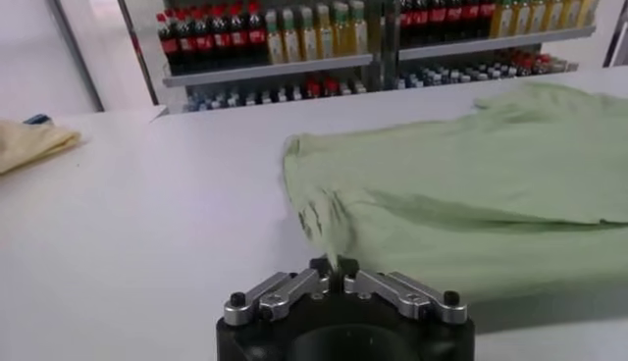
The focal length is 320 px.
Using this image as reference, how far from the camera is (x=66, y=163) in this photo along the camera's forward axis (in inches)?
19.48

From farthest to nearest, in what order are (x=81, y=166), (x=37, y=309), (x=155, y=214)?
(x=81, y=166) → (x=155, y=214) → (x=37, y=309)

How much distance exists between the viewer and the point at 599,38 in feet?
5.05

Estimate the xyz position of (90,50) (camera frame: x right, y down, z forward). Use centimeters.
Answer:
(-133.3, -80.6, 191.1)

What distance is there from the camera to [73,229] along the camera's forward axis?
13.62 inches

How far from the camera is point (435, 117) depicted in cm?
51.7

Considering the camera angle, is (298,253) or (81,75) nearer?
(298,253)

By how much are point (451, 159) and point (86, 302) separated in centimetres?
38.5

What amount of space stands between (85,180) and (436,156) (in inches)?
18.26

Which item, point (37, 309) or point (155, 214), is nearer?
point (37, 309)

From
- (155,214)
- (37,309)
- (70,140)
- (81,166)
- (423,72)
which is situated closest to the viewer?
(37,309)

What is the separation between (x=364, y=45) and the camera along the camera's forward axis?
1.37m

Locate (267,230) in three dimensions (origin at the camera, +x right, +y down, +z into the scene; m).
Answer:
(-0.046, 0.043, 0.316)

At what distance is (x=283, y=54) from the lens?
1.37 metres

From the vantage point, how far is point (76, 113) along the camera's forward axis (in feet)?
6.52

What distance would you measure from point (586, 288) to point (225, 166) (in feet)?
1.27

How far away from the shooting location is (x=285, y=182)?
1.244 feet

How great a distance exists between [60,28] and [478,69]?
223.5cm

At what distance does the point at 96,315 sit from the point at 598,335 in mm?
346

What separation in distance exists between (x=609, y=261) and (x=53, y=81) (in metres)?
2.50

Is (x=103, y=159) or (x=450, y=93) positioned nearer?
(x=103, y=159)

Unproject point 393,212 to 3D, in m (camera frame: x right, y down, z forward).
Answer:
(0.070, 0.023, 0.285)

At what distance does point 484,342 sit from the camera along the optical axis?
0.656ft
